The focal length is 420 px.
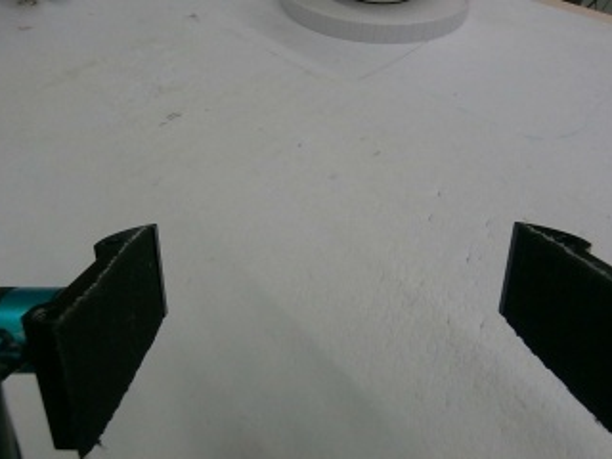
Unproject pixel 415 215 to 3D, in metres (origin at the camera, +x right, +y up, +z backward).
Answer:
(0.054, 0.007, -0.207)

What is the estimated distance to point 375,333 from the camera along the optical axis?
0.16 m

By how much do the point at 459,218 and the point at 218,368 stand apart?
0.13 metres

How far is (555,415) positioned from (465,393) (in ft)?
0.10

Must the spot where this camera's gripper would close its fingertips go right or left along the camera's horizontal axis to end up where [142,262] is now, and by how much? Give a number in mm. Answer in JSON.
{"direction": "left", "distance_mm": 38}

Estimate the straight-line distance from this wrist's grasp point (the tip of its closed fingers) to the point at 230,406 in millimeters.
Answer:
70

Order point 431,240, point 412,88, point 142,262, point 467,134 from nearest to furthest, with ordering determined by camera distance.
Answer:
point 142,262 → point 431,240 → point 467,134 → point 412,88

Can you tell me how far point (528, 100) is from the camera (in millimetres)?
277

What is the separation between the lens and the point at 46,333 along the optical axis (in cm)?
5.9

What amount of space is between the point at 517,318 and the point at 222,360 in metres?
0.10

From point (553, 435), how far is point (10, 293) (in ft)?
0.54

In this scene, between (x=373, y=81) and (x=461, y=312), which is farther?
(x=373, y=81)

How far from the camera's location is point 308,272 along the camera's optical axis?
7.17 inches

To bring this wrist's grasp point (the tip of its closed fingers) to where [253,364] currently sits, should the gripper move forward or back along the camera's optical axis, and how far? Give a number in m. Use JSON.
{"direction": "forward", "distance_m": 0.041}

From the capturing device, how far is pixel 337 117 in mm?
257

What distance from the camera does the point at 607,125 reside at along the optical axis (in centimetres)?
26.1

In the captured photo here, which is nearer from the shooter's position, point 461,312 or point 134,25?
point 461,312

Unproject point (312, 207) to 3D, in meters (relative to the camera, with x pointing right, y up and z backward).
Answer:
(0.003, 0.011, -0.207)

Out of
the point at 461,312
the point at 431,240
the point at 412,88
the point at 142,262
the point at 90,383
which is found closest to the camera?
the point at 90,383

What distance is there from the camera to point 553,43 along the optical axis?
330 mm

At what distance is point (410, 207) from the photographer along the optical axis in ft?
0.69

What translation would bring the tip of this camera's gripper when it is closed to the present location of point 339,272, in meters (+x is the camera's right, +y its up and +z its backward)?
(0.011, -0.012, -0.070)

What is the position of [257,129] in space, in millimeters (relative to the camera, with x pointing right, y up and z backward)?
(-29, 60, -247)

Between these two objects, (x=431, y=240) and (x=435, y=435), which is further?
(x=431, y=240)

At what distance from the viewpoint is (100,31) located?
0.32 meters

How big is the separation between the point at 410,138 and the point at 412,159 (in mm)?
19

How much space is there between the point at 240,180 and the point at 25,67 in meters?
0.20
